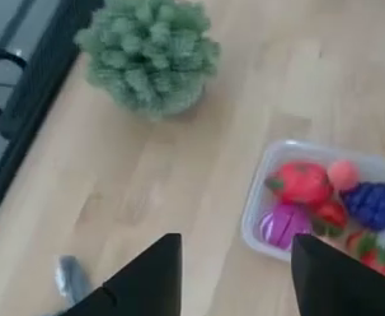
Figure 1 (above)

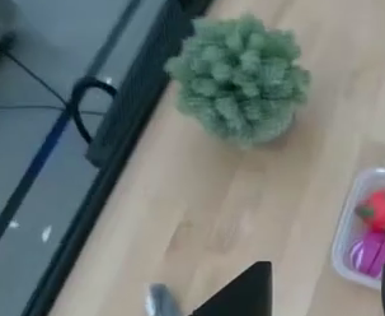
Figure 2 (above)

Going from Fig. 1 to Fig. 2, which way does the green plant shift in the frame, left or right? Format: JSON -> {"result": "right"}
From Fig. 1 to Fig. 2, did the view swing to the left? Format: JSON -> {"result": "yes"}
